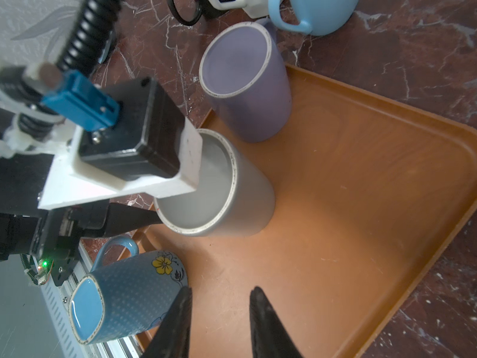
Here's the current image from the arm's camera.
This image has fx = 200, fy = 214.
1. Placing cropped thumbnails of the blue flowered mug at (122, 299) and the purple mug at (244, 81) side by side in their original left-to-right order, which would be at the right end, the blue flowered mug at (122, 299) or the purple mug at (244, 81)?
The purple mug.
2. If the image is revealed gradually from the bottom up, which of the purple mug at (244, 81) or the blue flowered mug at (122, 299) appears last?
The purple mug.
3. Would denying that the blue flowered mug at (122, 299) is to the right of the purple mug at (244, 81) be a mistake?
No.
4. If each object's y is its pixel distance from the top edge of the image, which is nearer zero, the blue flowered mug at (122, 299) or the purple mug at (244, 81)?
The purple mug.
